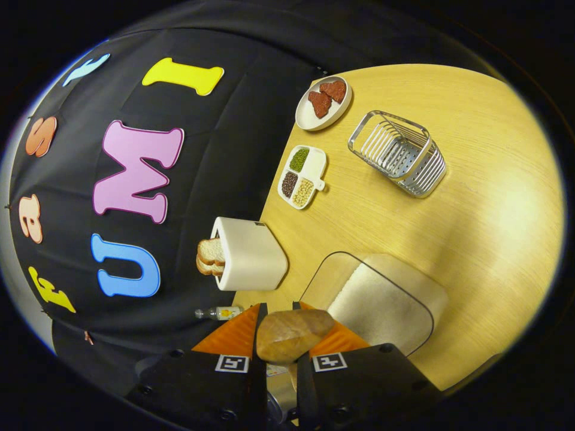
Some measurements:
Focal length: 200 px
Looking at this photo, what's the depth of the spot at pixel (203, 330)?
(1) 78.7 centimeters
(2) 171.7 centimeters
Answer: 1
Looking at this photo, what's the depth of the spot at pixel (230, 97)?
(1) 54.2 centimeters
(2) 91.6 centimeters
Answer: 1
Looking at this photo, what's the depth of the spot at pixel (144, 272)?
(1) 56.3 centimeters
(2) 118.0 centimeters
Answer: 1
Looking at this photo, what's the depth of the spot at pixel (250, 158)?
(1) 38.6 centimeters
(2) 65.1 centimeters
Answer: 2
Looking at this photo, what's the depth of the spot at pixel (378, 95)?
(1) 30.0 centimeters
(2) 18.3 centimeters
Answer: 1
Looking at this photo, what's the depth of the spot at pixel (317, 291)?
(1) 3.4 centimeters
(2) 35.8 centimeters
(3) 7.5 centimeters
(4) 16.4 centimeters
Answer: 2
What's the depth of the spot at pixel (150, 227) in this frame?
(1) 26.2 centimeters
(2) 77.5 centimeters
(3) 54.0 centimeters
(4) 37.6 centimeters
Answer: 3
